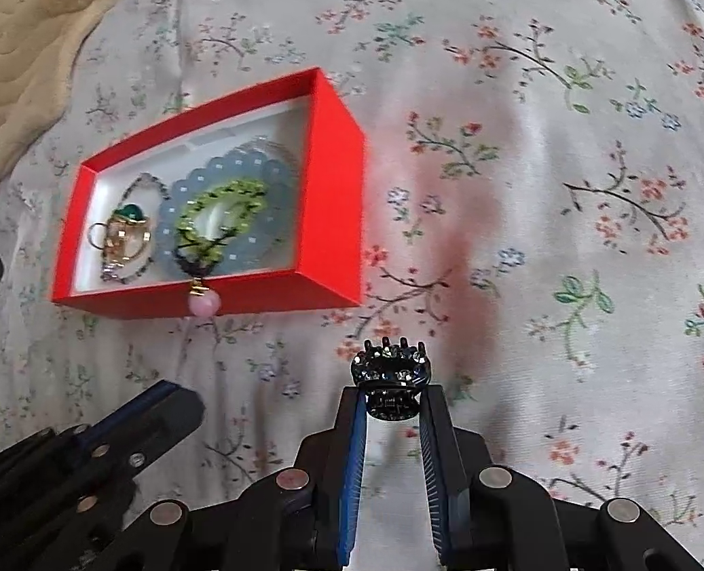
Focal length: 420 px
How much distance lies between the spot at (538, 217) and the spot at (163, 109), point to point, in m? 0.289
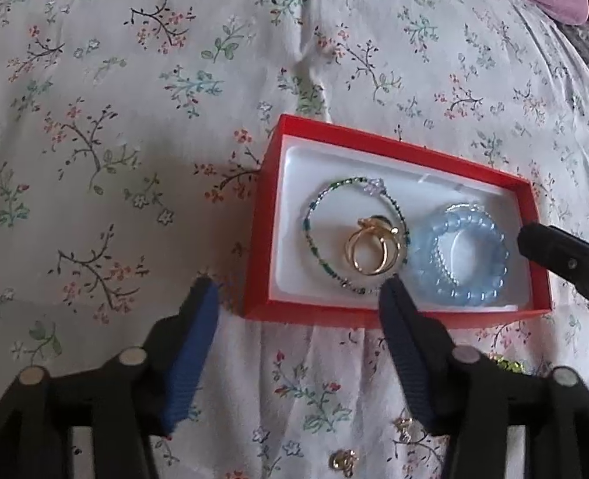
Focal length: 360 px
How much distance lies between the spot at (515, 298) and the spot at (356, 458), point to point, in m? 0.135
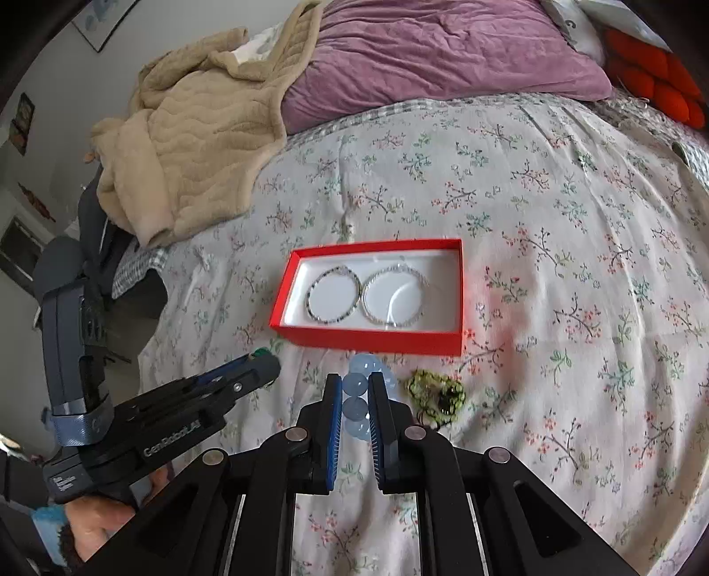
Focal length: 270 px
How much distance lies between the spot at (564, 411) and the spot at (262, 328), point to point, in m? 0.341
